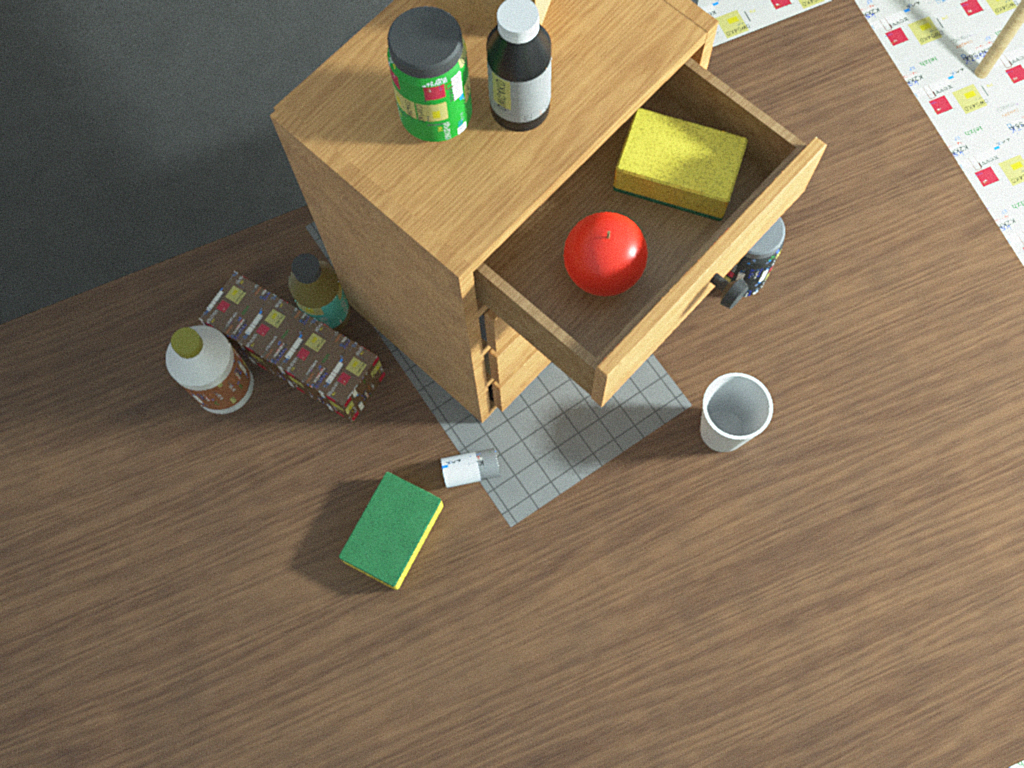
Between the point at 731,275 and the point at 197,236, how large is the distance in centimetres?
107.1

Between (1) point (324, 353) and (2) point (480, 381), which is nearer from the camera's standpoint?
(2) point (480, 381)

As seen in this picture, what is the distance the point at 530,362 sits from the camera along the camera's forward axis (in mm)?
1178

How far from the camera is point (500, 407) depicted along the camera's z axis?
1.223 m

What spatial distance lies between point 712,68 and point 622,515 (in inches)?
23.23

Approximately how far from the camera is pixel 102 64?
1454 millimetres

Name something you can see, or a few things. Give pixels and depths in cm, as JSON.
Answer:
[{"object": "bottle", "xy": [519, 67], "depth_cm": 81.3}, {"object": "jar", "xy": [430, 73], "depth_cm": 80.0}]

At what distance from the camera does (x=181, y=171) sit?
5.707ft

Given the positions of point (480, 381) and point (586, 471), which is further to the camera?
point (586, 471)

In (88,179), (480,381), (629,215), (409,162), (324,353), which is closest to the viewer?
(409,162)

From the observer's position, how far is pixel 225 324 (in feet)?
3.998

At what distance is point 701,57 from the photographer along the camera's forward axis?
955 mm

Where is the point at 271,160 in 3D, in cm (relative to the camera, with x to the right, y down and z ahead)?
(-40.0, -37.2, 181.4)

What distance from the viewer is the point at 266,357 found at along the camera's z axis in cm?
120.6

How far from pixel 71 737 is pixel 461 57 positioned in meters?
0.820

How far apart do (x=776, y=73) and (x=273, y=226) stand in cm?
66.0

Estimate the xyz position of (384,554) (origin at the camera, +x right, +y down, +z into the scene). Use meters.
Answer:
(-0.137, 0.183, 1.173)

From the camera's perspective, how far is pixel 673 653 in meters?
1.164
